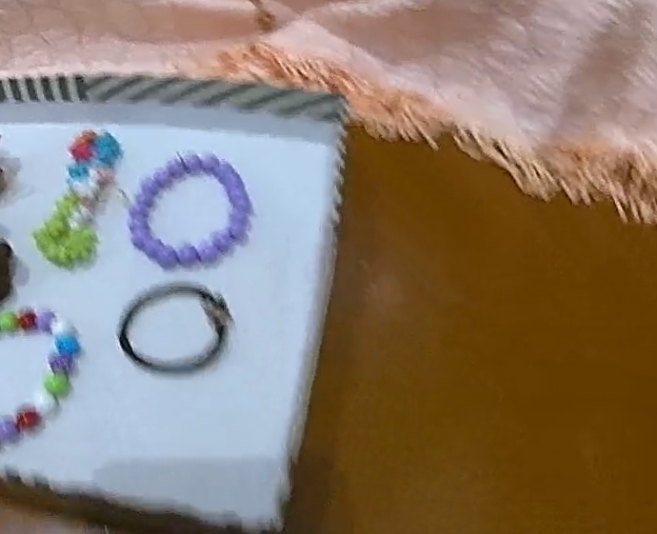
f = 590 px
pixel (158, 250)-pixel (643, 139) closer to camera ... Pixel (158, 250).
real distance pixel (606, 203) to pixel (528, 179) ... 2.1 in.
pixel (606, 203) depth estimate ... 13.1 in.
pixel (575, 320) or pixel (137, 503) in front ... Pixel (137, 503).
which nearer pixel (528, 179) vs pixel (29, 343) ... Pixel (29, 343).
distance between pixel (575, 320) and pixel (643, 139) ... 6.2 in.
d(pixel (29, 343), pixel (137, 503)) ... 4.3 in.
